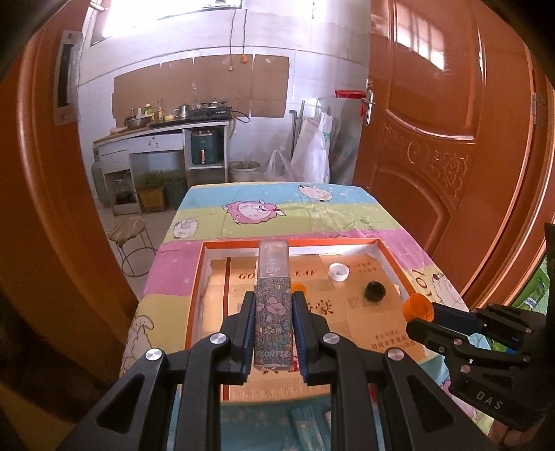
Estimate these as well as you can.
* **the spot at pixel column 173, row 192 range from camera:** 167.1 cm
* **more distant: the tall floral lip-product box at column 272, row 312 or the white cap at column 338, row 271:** The white cap
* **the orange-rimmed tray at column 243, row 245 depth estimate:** 32.6 cm
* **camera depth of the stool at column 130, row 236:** 97.9 cm
